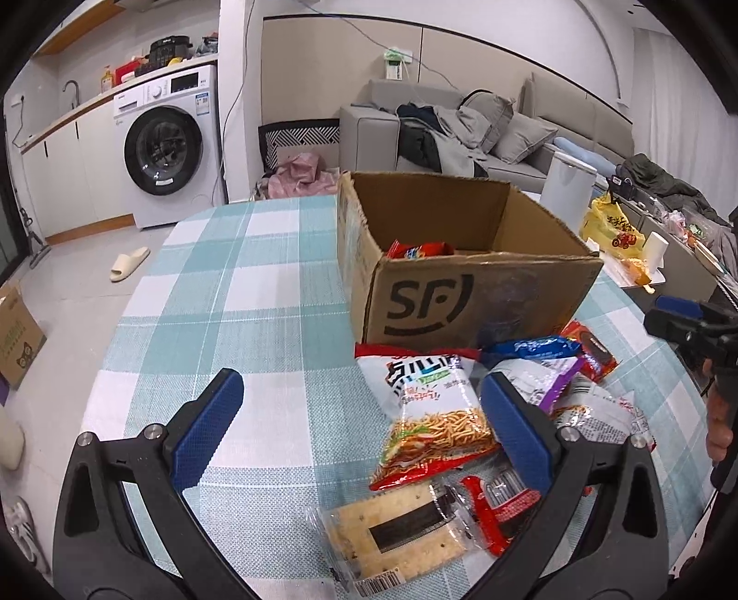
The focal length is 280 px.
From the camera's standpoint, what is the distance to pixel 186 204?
1.47m

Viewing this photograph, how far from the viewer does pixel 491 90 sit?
199.1cm

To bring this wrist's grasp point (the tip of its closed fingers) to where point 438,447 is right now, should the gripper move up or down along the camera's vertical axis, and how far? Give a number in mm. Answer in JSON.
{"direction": "down", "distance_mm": 64}

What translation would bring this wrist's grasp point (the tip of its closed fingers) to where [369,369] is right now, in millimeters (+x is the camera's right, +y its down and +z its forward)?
(6, 26, 81)

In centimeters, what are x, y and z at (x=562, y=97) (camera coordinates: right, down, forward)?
(208.0, -199.1, 187.2)

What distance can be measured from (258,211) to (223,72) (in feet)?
4.15

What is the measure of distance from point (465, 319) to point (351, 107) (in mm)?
1941

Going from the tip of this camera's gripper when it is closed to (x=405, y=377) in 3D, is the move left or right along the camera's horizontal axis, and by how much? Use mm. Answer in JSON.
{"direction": "right", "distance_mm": 30}

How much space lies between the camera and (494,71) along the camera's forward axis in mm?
1855

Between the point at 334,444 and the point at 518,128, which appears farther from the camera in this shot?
the point at 518,128

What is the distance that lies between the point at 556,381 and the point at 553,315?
11.0 cm

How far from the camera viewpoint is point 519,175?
5.038 ft

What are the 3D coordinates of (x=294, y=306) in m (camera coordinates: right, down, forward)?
(-0.074, 0.019, 0.308)

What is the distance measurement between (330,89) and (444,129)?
1029 millimetres

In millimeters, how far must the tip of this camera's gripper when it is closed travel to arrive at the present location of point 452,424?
80

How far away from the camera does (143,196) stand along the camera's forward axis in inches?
52.85

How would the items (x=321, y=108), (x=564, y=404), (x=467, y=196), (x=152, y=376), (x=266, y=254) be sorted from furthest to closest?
(x=321, y=108), (x=266, y=254), (x=467, y=196), (x=152, y=376), (x=564, y=404)

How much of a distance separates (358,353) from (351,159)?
146.0cm

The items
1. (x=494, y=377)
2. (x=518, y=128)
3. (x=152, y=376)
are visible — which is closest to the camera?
(x=494, y=377)

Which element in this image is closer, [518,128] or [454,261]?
[454,261]

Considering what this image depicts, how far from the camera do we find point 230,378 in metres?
0.10

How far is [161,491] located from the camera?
3.9 centimetres

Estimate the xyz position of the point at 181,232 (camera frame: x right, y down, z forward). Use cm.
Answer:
(-32.6, -10.2, 43.3)

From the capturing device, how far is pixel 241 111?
124.1 centimetres

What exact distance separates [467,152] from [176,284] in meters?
1.65

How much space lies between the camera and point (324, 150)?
2105 millimetres
